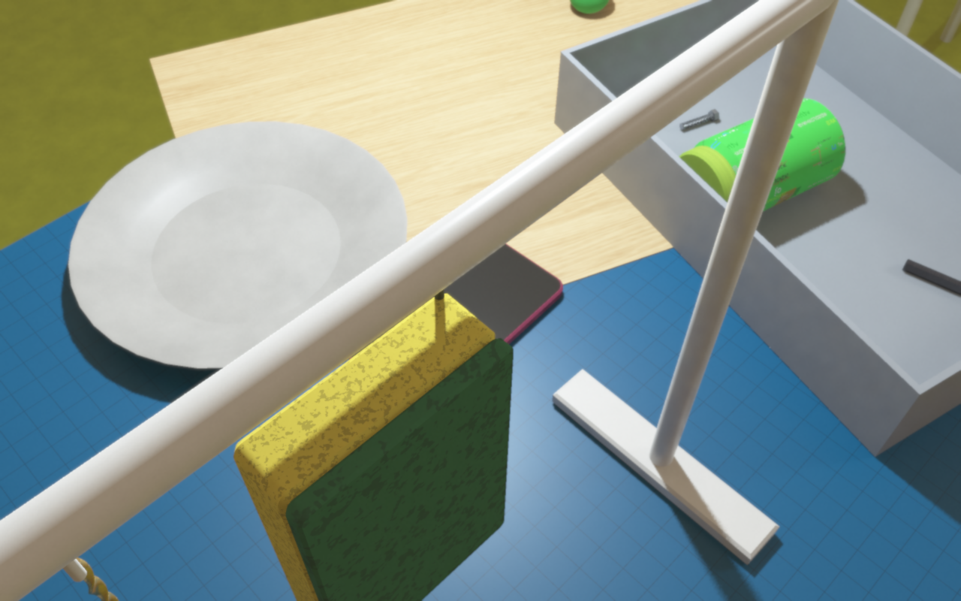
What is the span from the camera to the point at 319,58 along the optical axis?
0.84 meters

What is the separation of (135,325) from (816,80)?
622 mm

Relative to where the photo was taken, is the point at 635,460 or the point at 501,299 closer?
the point at 635,460

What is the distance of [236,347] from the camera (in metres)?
0.62

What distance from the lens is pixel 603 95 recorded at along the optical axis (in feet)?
2.30

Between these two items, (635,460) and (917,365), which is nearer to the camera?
(635,460)

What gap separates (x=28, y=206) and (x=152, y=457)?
76.55 inches

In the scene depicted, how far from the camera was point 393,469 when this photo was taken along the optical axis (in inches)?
8.94

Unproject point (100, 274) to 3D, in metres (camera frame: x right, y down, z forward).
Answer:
(-0.277, -0.019, 0.657)

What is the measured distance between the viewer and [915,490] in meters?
0.57

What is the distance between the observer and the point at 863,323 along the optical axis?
2.141 ft

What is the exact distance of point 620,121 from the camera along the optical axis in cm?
25.7

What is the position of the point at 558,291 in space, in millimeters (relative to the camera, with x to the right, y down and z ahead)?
(57, -6, 662)

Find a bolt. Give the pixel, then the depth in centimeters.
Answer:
[700,119], 78.1 centimeters

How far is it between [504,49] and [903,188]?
1.226 ft

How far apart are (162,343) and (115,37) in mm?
1926

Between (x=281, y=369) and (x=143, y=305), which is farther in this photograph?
(x=143, y=305)

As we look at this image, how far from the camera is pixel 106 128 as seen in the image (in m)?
2.06
